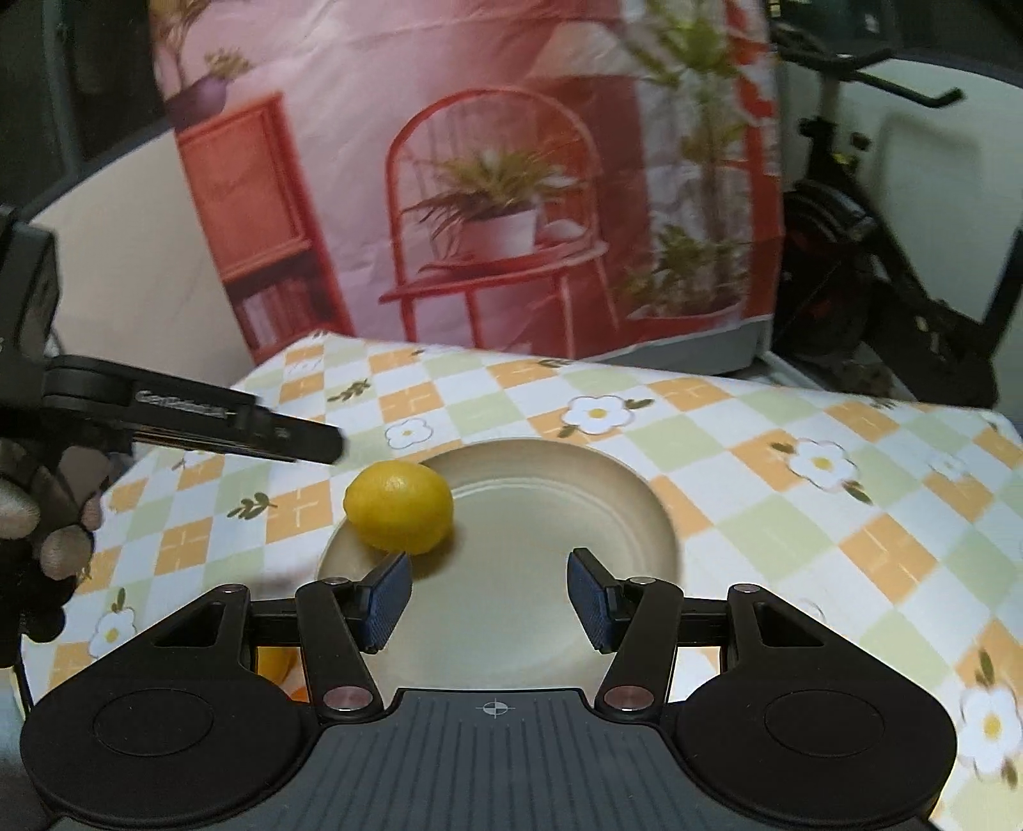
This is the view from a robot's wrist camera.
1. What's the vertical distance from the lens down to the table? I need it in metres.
The camera is at 0.211 m.
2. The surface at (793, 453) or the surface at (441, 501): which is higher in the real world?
It's the surface at (441, 501).
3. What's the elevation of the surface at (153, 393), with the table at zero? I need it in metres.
Its height is 0.168 m.
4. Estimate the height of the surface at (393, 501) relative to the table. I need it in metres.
It's 0.048 m up.
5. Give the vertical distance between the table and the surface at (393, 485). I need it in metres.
Its height is 0.052 m.
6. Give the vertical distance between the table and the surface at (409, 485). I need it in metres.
It's 0.051 m up.
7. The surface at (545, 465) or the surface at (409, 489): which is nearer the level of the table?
It's the surface at (545, 465).
